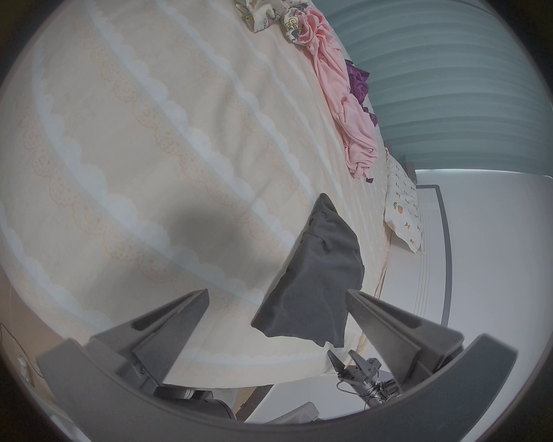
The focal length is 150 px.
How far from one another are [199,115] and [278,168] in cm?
9.7

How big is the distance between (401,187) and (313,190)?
3.274ft

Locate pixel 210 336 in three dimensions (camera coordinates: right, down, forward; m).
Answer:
(-0.059, 0.105, 0.109)

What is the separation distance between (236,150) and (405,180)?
129.4 centimetres

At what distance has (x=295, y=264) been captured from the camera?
0.530 feet

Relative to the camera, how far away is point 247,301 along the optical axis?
0.457ft

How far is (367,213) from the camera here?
1.481 ft

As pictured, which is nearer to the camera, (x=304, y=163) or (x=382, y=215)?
(x=304, y=163)

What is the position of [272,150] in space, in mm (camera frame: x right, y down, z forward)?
(-4, -79, 157)

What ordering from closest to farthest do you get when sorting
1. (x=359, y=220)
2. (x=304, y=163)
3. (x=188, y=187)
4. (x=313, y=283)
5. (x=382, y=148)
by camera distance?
(x=188, y=187), (x=313, y=283), (x=304, y=163), (x=359, y=220), (x=382, y=148)

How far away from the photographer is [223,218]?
0.12 metres

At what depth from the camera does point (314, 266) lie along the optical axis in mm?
171

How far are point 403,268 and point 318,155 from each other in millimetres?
965

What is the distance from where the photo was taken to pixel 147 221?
0.266 ft

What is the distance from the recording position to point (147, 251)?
0.264 feet

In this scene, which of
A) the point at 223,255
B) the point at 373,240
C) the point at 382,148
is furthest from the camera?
the point at 382,148

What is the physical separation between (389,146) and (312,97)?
1.52 meters

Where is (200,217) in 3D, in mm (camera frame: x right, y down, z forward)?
(-59, -3, 109)

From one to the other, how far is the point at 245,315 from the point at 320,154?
0.25 meters

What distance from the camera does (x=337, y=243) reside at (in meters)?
0.21

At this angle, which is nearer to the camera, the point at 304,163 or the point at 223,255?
the point at 223,255

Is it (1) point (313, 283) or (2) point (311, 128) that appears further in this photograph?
(2) point (311, 128)

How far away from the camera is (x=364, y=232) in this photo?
42.9 cm
